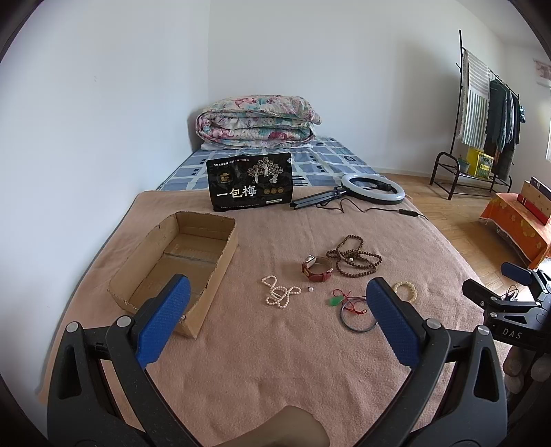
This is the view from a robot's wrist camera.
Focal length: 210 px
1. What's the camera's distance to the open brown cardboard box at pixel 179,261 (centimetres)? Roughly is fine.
around 41 centimetres
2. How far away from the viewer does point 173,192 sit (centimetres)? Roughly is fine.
around 67 centimetres
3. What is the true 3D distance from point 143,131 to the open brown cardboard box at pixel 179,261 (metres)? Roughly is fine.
around 0.56 metres
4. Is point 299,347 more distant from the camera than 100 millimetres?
yes
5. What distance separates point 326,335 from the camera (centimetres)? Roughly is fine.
around 29 centimetres
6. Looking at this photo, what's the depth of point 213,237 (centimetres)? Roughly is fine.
around 48 centimetres
